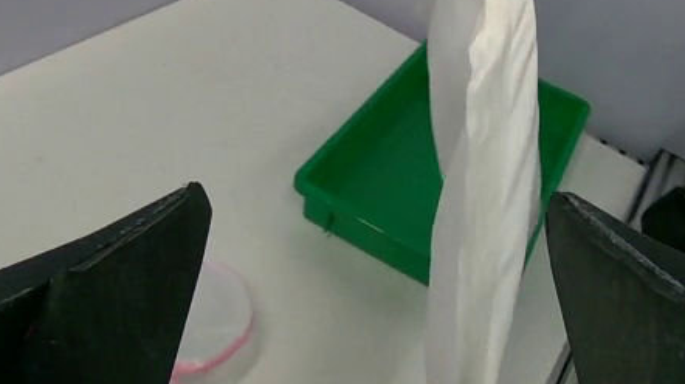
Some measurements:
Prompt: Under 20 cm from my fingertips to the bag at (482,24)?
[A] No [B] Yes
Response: B

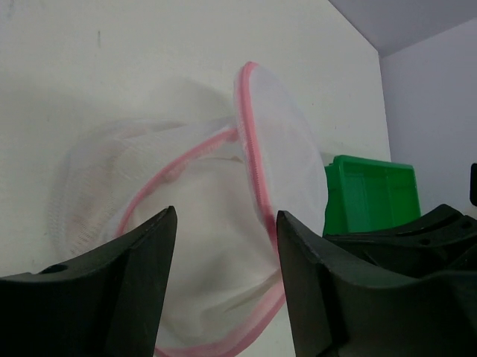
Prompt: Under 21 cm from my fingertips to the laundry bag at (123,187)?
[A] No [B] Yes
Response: B

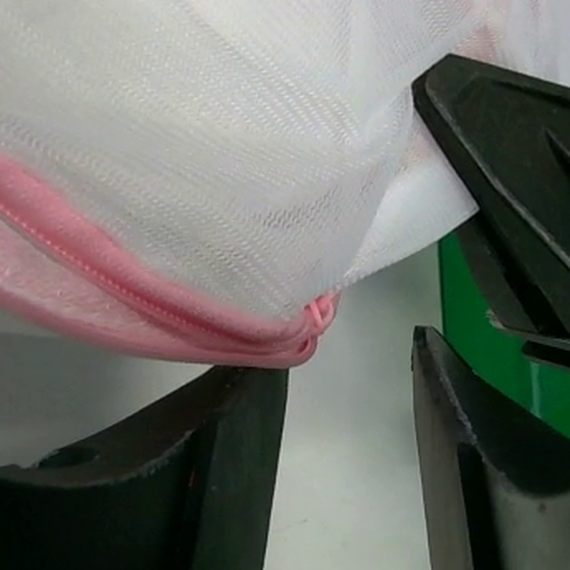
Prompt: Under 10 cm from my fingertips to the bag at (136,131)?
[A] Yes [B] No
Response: A

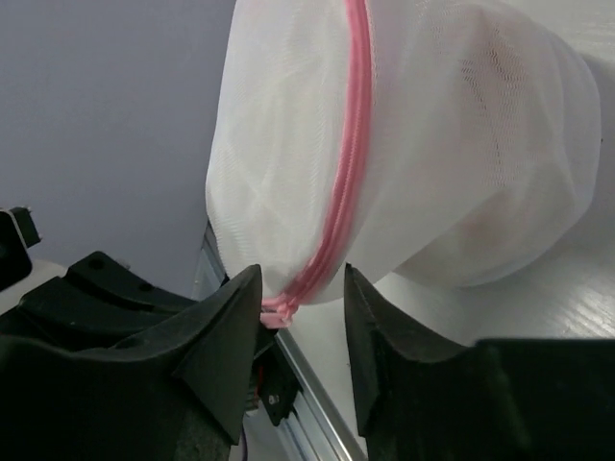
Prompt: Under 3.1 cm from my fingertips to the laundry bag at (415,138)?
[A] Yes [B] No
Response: B

